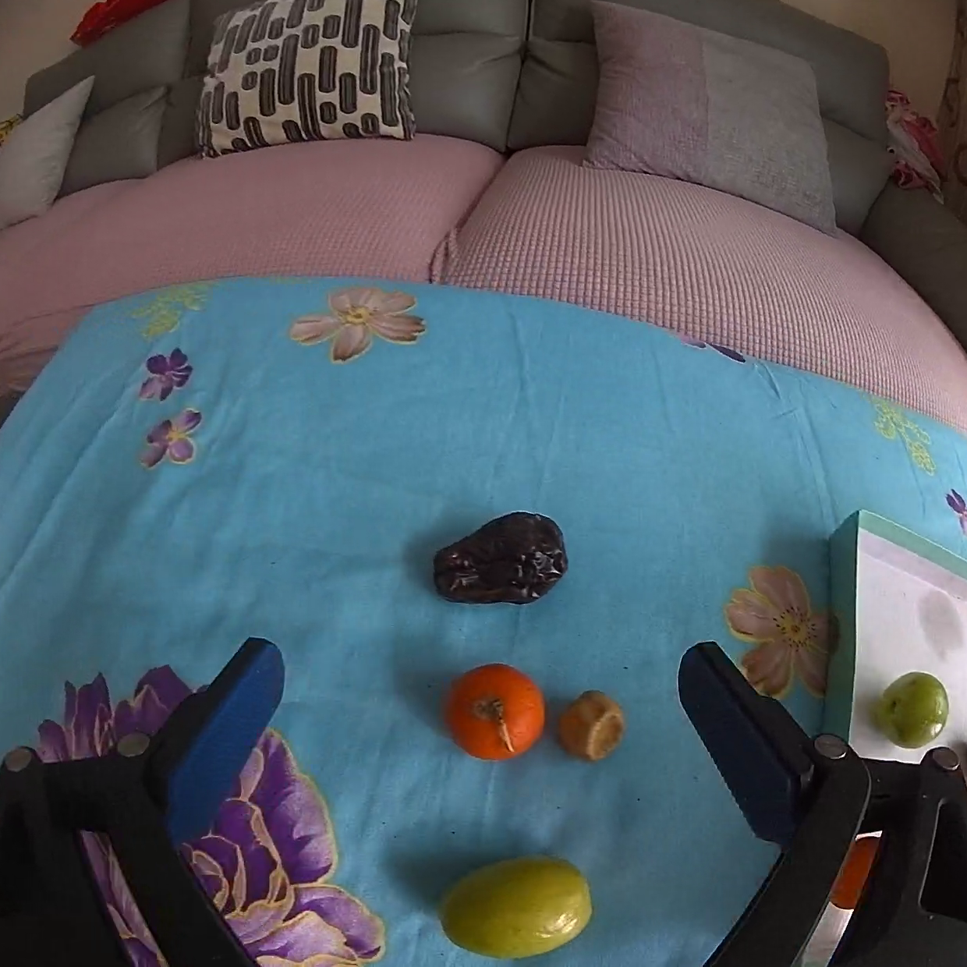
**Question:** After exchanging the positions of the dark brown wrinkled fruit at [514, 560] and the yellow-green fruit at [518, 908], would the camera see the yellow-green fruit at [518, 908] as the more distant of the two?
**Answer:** yes

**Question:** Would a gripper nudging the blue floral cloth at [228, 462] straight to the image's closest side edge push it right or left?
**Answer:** left

